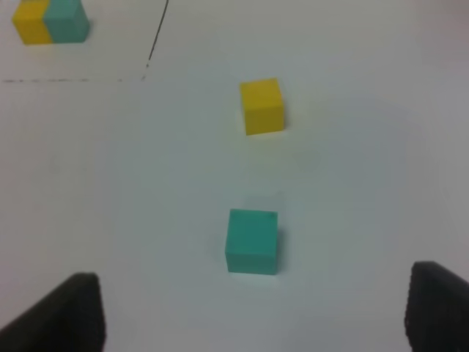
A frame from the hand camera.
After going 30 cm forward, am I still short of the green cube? no
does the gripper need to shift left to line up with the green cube no
